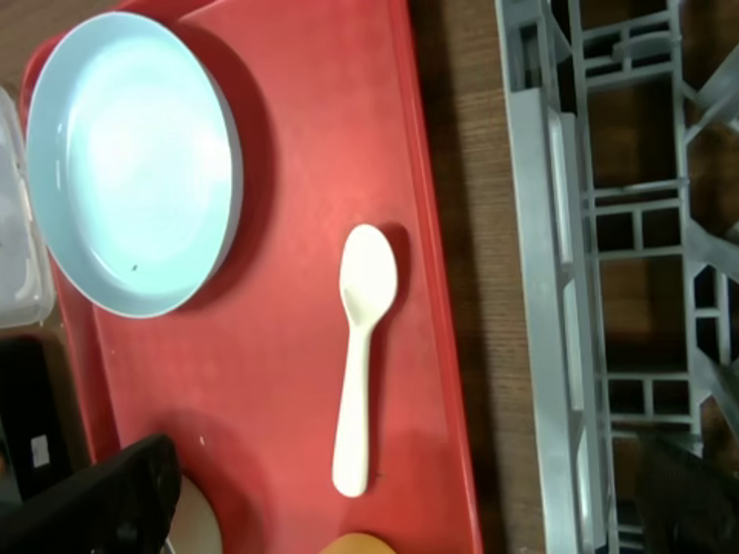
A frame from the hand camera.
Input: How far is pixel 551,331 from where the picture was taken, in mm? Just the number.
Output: 136
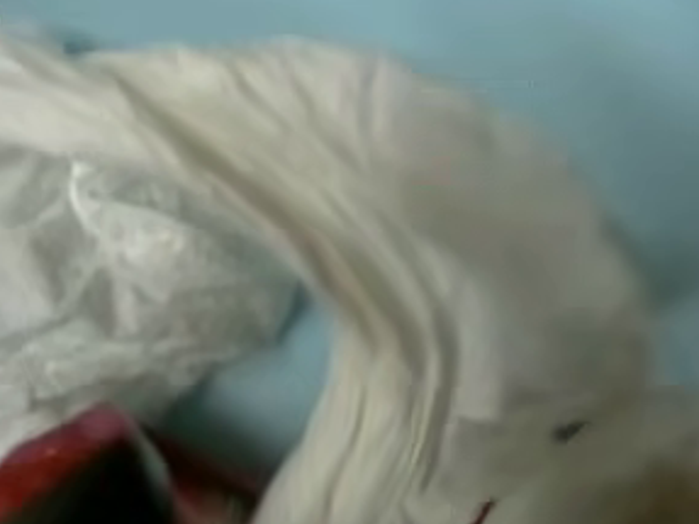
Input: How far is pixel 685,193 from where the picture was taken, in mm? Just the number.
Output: 98
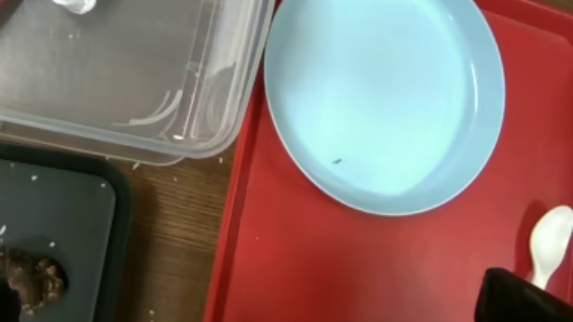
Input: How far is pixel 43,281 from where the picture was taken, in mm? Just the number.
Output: 263
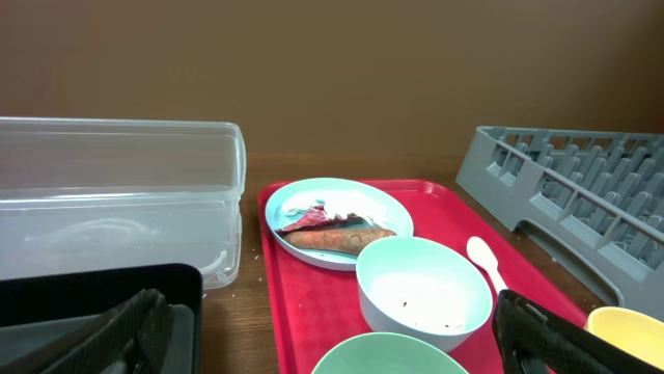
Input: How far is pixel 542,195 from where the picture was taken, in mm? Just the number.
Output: 440
